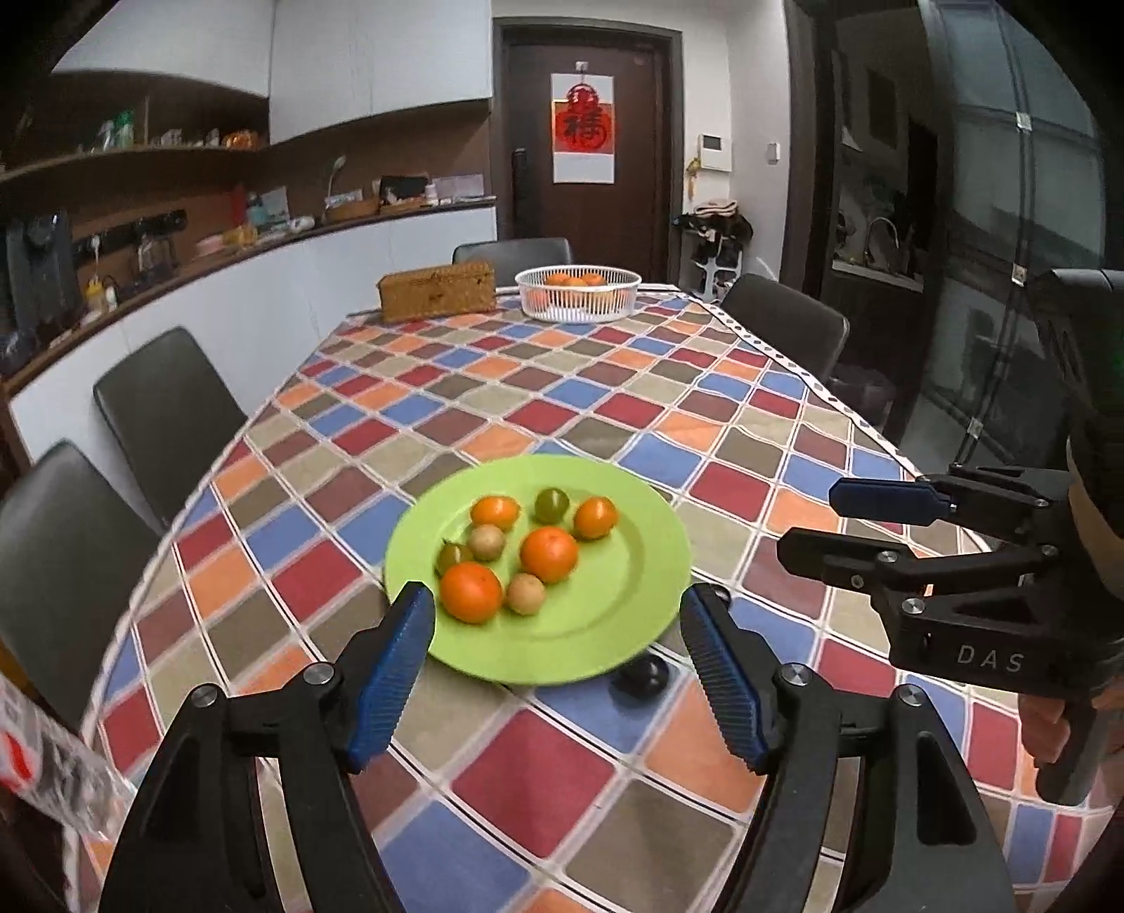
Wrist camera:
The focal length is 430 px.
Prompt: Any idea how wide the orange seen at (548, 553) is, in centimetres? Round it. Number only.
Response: 4

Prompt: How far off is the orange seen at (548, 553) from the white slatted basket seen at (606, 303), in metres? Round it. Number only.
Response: 0.65

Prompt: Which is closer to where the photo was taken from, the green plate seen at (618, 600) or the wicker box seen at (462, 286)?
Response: green plate

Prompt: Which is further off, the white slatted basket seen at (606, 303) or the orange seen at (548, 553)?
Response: white slatted basket

